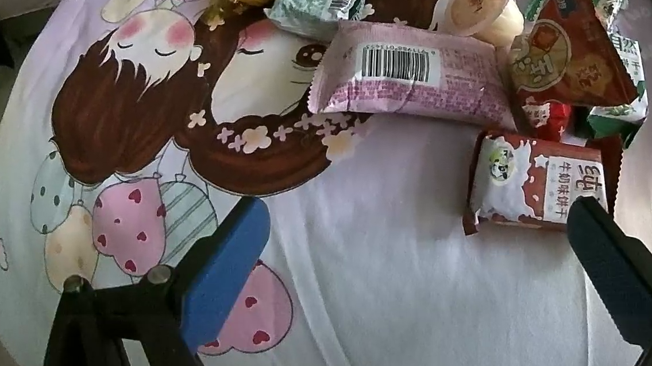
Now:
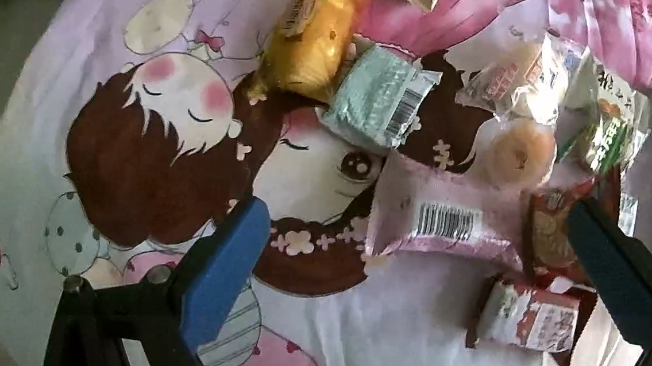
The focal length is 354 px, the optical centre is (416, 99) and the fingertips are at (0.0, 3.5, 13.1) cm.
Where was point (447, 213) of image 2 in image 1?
[395, 51]
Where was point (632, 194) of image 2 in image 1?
[629, 37]
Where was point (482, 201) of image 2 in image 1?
[437, 42]
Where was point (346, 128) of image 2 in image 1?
[293, 17]
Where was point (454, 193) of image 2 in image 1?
[402, 36]
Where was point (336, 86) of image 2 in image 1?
out of view
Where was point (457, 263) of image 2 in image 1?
[436, 135]
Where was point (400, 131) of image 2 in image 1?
[346, 5]
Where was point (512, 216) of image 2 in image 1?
[478, 57]
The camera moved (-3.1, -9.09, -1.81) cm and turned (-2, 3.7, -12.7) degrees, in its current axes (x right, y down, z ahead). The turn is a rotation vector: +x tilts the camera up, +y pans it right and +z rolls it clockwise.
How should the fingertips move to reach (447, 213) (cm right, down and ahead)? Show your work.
In image 1: (395, 51)
Lens distortion: small
With the camera's turn undone = (395, 51) rotated by (2, -3.7, 12.7) degrees = (385, 32)
Shift in y = 32 - 213 = -181 px
Pixels from centre = 32 - 99 = -67 px
Depth = (focal length × move down - pixels from centre × move ahead) / shift = (354 × (-9.09) - (-67) × (-1.81)) / (-181) = (-3217.86 - 121.27) / (-181) = -3339.13 / (-181) = 18.4 cm
Right of the camera ≈ 1.7 cm
Down from the camera ≈ 6.2 cm
From the fingertips = (right, down, depth) - fingertips = (1.7, 6.2, 18.4) - (0.0, 3.5, 13.1) = (1.7, 2.7, 5.3) cm
Would the fingertips close on that exact spot? no
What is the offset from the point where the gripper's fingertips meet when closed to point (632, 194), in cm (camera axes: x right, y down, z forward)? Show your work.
In image 1: (629, 37)
Lens distortion: too large to triangulate
Depth by eye ≈ 25.1 cm
Right of the camera ≈ 18.3 cm
Down from the camera ≈ 8.0 cm
From the fingertips = (right, down, depth) - fingertips = (18.3, 8.0, 25.1) - (0.0, 3.5, 13.1) = (18.3, 4.5, 12.0) cm
Would the fingertips close on that exact spot? no
